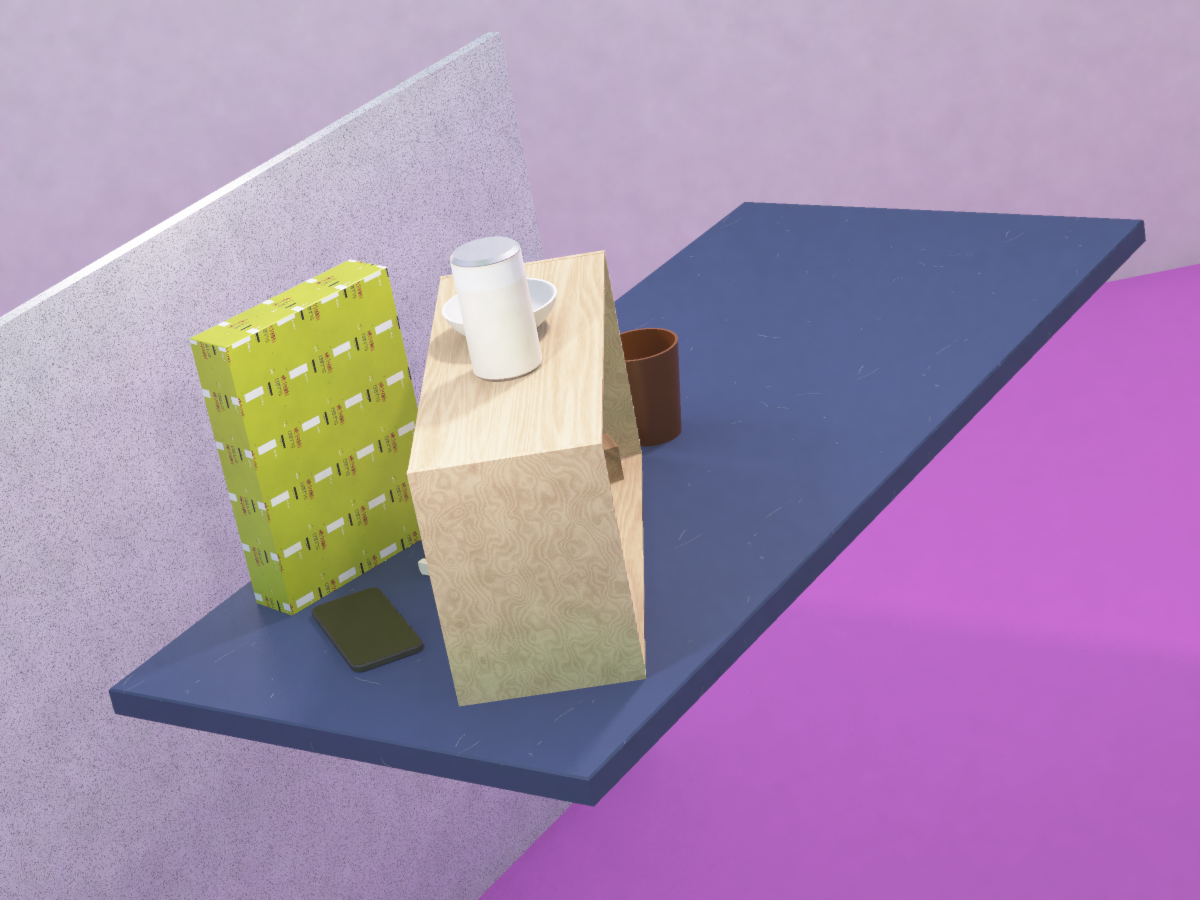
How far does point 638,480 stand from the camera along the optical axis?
2775mm

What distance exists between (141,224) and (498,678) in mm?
2893

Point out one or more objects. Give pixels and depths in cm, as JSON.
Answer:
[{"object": "phone", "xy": [367, 629], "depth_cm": 257.2}, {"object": "can", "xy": [496, 309], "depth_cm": 244.1}]

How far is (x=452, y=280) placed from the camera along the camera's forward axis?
8.996 ft

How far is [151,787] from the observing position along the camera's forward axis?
3.157 m

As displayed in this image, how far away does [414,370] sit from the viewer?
138.47 inches

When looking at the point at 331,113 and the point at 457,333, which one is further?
the point at 331,113

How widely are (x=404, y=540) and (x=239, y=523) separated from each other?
0.602 ft

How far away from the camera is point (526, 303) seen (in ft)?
8.066

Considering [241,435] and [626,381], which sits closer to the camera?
[241,435]

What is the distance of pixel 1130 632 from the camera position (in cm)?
410.6

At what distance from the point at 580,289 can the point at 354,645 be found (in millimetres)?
423

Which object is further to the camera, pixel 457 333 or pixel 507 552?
pixel 457 333

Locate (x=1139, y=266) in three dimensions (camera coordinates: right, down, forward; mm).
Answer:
(1086, -369, 5360)

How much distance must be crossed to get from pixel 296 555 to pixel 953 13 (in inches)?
111.19

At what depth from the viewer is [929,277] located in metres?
3.158

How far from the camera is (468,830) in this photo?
371.7cm

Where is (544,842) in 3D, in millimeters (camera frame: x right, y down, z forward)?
(-80, 568, 3855)
